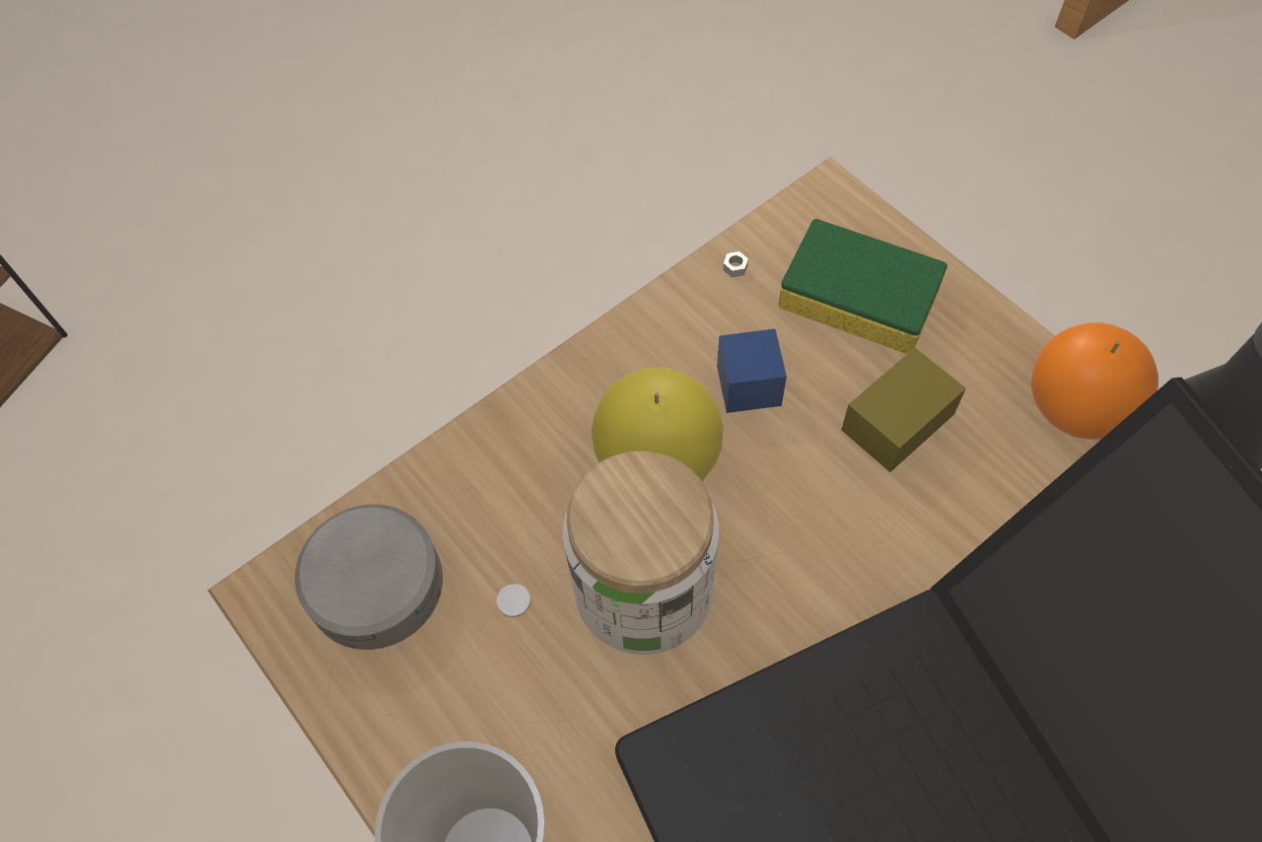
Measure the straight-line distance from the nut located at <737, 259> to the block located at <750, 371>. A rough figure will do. approx. 12 centimeters
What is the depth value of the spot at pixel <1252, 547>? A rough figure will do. approx. 52 centimeters
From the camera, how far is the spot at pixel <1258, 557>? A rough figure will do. approx. 51 centimeters
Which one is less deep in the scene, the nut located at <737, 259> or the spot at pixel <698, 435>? the spot at pixel <698, 435>
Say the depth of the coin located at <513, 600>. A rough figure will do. approx. 69 centimeters
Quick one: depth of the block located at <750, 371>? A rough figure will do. approx. 72 centimeters
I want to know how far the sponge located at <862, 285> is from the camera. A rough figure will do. approx. 76 centimeters
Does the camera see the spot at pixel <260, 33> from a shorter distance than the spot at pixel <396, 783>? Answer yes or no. no
